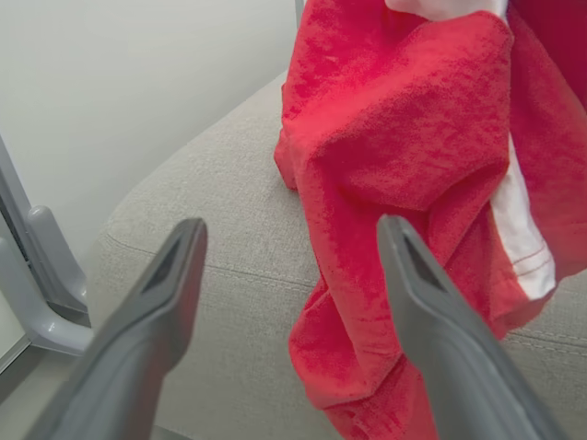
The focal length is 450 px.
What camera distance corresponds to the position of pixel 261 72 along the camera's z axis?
1.30 metres

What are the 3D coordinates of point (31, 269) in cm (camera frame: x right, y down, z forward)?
(-40.3, 7.6, 70.3)

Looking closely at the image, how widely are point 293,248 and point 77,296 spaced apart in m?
0.54

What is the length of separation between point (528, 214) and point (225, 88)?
1.04 meters

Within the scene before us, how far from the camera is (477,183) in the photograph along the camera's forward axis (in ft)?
0.60

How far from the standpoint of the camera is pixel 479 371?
2.48 inches

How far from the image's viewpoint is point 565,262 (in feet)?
0.69

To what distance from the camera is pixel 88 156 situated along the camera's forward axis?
2.493ft

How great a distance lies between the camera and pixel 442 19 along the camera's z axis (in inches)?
7.17

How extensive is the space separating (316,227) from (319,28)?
0.09m

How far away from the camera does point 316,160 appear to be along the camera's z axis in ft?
0.62

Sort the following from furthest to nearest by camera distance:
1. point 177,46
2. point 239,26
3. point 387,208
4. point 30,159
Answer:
point 239,26, point 177,46, point 30,159, point 387,208

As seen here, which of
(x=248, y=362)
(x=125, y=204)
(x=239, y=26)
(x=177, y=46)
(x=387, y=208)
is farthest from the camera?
(x=239, y=26)

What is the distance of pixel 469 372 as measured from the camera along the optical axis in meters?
0.06

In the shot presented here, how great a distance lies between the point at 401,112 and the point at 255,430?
33.9cm

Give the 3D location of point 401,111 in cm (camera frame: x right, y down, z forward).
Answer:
(4.4, -4.4, 17.8)

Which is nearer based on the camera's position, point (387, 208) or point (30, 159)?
point (387, 208)

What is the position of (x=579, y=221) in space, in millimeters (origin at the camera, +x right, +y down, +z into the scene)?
(130, 1, 199)

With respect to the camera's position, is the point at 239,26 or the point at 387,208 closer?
the point at 387,208

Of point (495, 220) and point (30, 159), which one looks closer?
point (495, 220)

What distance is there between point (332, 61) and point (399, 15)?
0.04 meters

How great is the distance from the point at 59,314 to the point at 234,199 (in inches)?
19.13

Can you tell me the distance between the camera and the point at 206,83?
1050 mm
